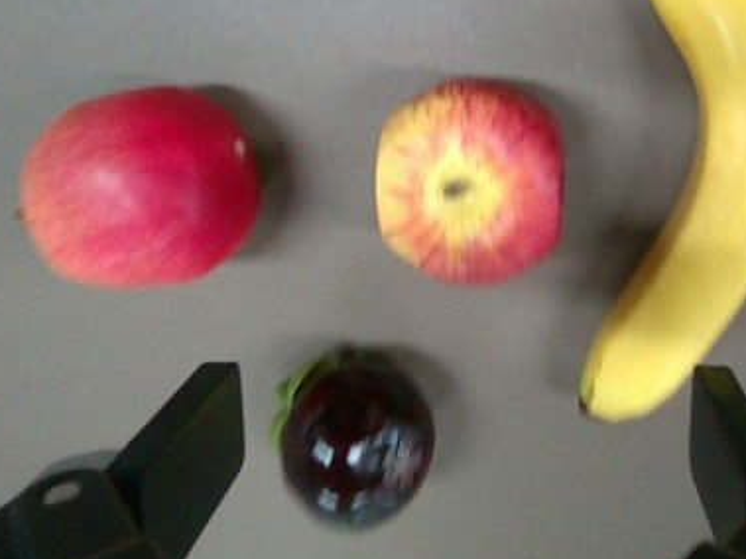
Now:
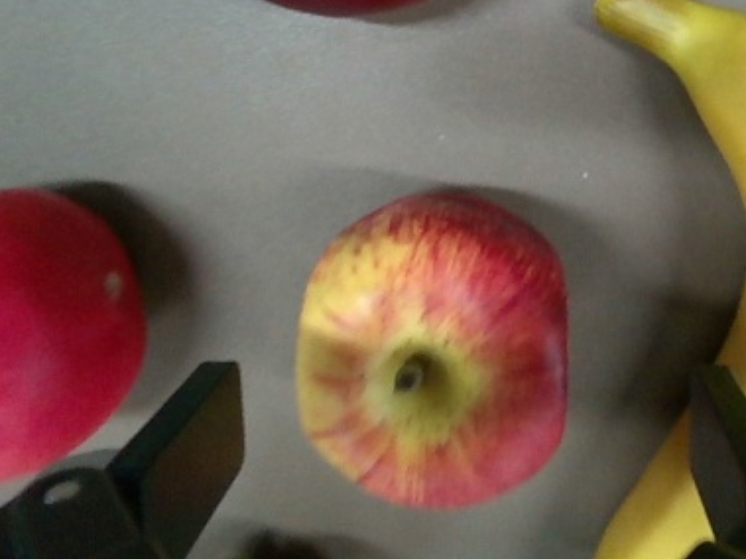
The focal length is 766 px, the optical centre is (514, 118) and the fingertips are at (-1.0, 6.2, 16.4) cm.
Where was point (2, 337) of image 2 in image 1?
[176, 176]
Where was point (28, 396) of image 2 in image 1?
[193, 217]
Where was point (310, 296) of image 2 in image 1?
[383, 139]
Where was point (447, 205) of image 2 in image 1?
[475, 82]
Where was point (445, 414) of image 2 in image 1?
[478, 214]
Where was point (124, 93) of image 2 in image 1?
[234, 17]
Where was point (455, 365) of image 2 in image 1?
[484, 180]
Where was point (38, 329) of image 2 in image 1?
[196, 172]
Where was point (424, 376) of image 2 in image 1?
[463, 188]
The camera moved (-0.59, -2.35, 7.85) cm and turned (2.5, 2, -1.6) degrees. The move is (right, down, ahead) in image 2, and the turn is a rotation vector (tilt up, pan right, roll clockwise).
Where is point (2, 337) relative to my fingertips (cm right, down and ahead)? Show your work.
In image 1: (176, 176)
Lens distortion: small
Corrected for the turn = (176, 176) rotated by (-2.5, -2, 1.6) degrees = (140, 201)
Parallax in x = 140 - 2 = 138 px
Pixels from centre = 140 - 514 = -374 px
Depth = (focal length × move right - pixels from centre × move ahead) / parallax = (766 × (-0.59) - (-374) × 7.85) / 138 = (-451.94 - (-2935.9)) / 138 = 2483.96 / 138 = 18.0 cm
Right of the camera ≈ -12.2 cm
Down from the camera ≈ 5.2 cm
From the fingertips = (right, down, depth) - fingertips = (-12.2, 5.2, 18.0) - (-1.0, 6.2, 16.4) = (-11.2, -1.0, 1.6) cm
If I closed now, would that point be between the fingertips? no
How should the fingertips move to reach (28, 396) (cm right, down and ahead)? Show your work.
In image 1: (193, 217)
Lens distortion: small
Corrected for the turn = (193, 217) rotated by (-2.5, -2, 1.6) degrees = (156, 243)
Parallax in y = 243 - 396 = -153 px
Pixels from centre = 243 - 118 = 125 px
Depth = (focal length × move down - pixels from centre × move ahead) / parallax = (766 × (-2.35) - 125 × 7.85) / (-153) = (-1800.1 - 981.25) / (-153) = -2781.35 / (-153) = 18.2 cm
Right of the camera ≈ -11.7 cm
Down from the camera ≈ 6.7 cm
From the fingertips = (right, down, depth) - fingertips = (-11.7, 6.7, 18.2) - (-1.0, 6.2, 16.4) = (-10.7, 0.5, 1.8) cm
If I closed now, would that point be between the fingertips? no
